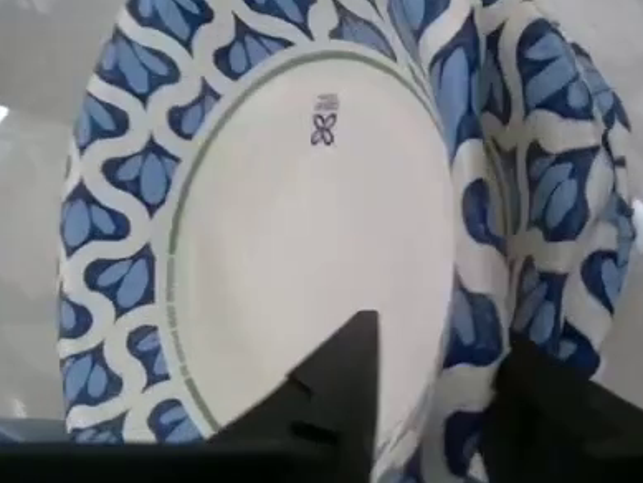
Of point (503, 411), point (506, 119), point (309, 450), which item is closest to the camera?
point (309, 450)

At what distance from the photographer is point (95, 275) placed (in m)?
0.20

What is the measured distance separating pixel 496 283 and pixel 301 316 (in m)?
0.12

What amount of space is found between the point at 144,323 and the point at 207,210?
49 millimetres

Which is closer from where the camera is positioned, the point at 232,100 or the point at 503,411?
the point at 503,411

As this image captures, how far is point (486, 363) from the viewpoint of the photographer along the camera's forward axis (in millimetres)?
80

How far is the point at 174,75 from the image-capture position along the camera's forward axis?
0.21 metres

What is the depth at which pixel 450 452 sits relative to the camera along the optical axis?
0.08 meters

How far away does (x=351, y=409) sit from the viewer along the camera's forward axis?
66 mm

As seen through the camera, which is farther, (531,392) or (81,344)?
(81,344)

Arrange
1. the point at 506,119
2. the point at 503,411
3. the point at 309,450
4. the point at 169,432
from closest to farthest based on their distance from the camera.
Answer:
the point at 309,450 < the point at 503,411 < the point at 506,119 < the point at 169,432

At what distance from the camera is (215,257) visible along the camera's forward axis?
8.29 inches

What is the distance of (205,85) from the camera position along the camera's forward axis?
0.696ft

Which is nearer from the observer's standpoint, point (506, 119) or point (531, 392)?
point (531, 392)

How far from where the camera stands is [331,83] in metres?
0.19

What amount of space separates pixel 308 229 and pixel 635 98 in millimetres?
119

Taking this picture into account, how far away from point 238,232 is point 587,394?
15.9 centimetres

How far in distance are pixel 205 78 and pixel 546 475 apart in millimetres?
189

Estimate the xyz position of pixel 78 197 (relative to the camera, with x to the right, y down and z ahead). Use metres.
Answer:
(-0.091, -0.016, 0.208)

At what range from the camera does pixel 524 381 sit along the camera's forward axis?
2.78 inches

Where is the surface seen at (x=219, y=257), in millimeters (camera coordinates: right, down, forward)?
(-39, 6, 210)

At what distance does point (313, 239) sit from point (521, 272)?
90 mm

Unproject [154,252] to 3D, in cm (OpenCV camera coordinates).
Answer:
(-6.4, 0.4, 21.3)
